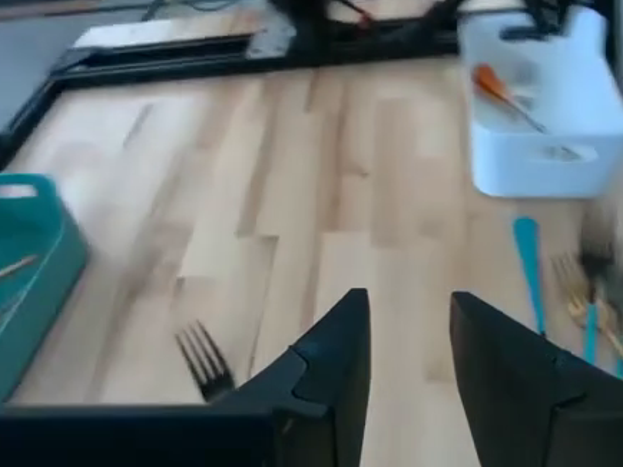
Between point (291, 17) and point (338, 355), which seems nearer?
point (338, 355)

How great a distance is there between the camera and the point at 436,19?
0.541m

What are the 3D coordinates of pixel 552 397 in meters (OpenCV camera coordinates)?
(0.031, 0.021, 0.057)

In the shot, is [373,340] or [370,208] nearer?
[373,340]

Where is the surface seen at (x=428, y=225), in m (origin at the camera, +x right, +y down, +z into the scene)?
(0.108, -0.007, 0.414)

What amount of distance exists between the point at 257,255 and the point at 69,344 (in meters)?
0.172

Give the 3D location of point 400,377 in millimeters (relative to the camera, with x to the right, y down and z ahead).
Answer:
(65, 105, 334)

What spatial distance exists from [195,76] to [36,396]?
0.435m

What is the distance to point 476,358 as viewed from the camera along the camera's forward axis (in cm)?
8.3

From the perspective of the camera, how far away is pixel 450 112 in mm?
506

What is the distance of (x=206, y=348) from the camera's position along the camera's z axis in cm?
38.5

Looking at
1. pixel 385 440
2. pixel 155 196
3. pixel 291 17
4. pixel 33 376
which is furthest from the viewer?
pixel 291 17

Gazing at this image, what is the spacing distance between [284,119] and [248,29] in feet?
0.776

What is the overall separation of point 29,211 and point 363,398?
0.492 meters

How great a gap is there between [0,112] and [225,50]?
2491 millimetres

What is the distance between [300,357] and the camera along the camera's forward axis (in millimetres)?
72

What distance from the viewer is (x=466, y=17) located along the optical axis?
57.5cm

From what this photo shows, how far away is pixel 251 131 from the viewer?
1.824 ft

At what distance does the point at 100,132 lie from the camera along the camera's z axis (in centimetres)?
61.6

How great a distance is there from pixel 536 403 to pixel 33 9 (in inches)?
164.79

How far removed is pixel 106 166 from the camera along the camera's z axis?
22.34 inches

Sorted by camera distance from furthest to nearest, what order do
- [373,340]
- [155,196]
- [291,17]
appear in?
[291,17]
[155,196]
[373,340]

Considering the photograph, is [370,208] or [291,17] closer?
[370,208]
